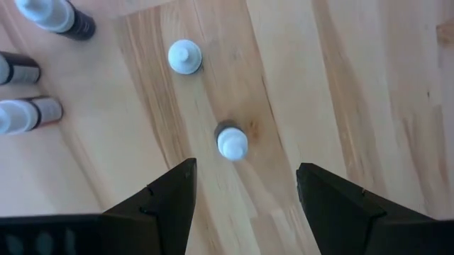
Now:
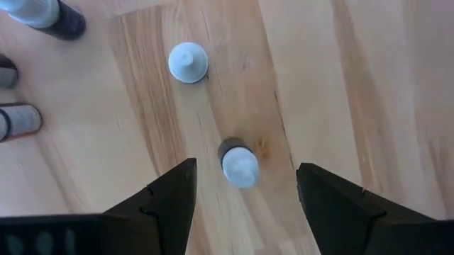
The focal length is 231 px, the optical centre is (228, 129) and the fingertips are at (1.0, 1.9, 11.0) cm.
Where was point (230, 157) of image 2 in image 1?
[224, 137]
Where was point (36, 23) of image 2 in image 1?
[56, 28]
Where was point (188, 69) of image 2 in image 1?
[184, 63]
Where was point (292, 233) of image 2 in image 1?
[282, 202]
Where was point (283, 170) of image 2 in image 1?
[272, 147]
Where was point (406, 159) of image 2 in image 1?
[382, 136]
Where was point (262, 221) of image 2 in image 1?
[255, 192]
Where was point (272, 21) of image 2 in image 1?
[259, 17]
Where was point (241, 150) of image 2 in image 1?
[233, 130]
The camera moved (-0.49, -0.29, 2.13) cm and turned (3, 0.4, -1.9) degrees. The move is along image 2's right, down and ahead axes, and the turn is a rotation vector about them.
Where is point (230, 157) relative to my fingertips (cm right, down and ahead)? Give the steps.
Same point in image 1: (224, 137)
Lens distortion: small
Without the rotation = (224, 137) rotated by (-3, -0.4, 1.9) degrees = (222, 149)
Disparity in x = 222 − 230 = -8 px, too small to triangulate
Depth by eye ≈ 11.2 cm
Right of the camera = (x − centre x) × depth / focal length = (230 − 228) × 11.2 / 231 = 0.1 cm
Down from the camera = (y − centre y) × depth / focal length = (157 − 129) × 11.2 / 231 = 1.4 cm
Offset = (right, down, depth) − fingertips = (0.1, 1.4, 11.2) − (1.0, 1.9, 11.0) = (-0.9, -0.5, 0.2) cm
Would closing now pinch that exact spot? yes
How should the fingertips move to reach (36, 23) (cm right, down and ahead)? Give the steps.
Same point in image 1: (56, 28)
Lens distortion: small
Without the rotation = (56, 28) rotated by (-3, -0.4, 1.9) degrees = (60, 36)
Disparity in x = 60 − 36 = 24 px
Pixels from centre = 60 − 228 = -168 px
Depth = (focal length × move right − pixels from centre × move ahead) / disparity = (231 × (-0.49) − (-168) × 2.13) / 24 = (-113.19 − (-357.84)) / 24 = 244.65 / 24 = 10.2 cm
Right of the camera ≈ -8.6 cm
Down from the camera ≈ -4.8 cm
Offset = (right, down, depth) − fingertips = (-8.6, -4.8, 10.2) − (1.0, 1.9, 11.0) = (-9.6, -6.7, -0.8) cm
Would closing now pinch that exact spot? no
